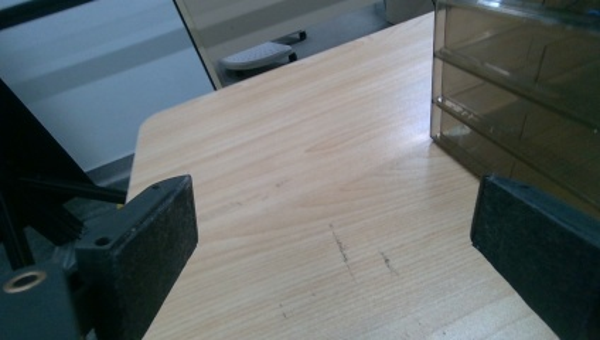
<question>Where along the depth axis is the box near (524, 99), counting from the camera?</question>
<answer>14.4 centimetres.</answer>
<question>which one closer to camera, point (41, 207) or point (449, 231)?</question>
<answer>Point (449, 231).</answer>
<question>At what distance from the camera does point (300, 123) appear?</question>
<answer>28.9 centimetres.</answer>
<question>Which has the lower depth value, point (75, 136) or point (430, 68)?</question>
<answer>Point (430, 68).</answer>
<question>Which of these two is further from the camera: point (40, 217), point (358, 20)?</question>
<answer>Point (358, 20).</answer>
<question>how far is it the box near (524, 99) to point (75, 136)</question>
<answer>143.3 centimetres.</answer>
<question>What's the as-the-crow-flies distance from point (41, 207) to point (358, 20)?</question>
<answer>193.7 centimetres.</answer>
